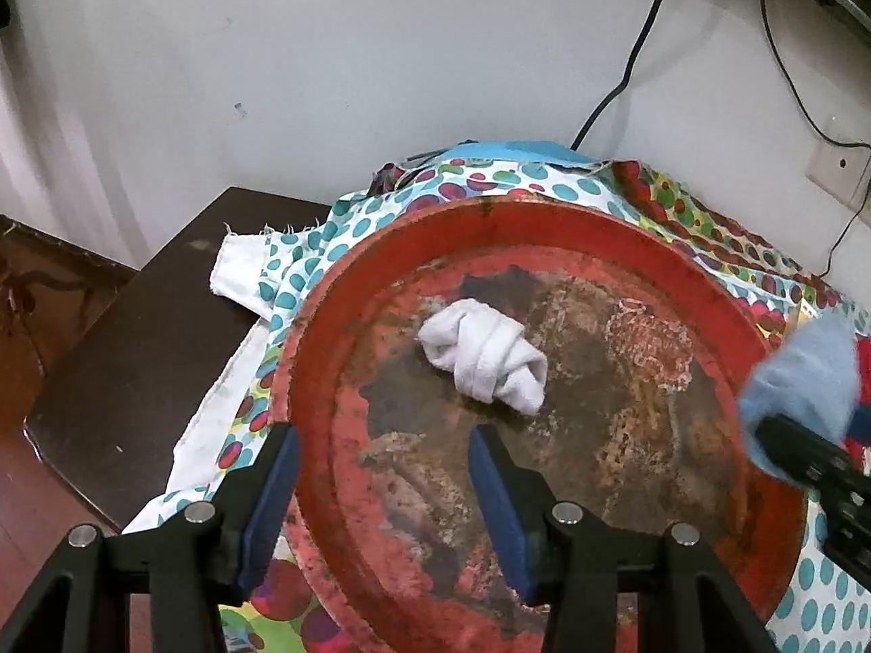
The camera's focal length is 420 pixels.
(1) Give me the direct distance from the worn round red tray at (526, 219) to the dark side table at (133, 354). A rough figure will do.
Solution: Around 42 cm, point to point.
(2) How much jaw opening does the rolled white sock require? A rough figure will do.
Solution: Maybe 5 cm.
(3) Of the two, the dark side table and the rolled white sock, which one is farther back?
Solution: The farther one is the dark side table.
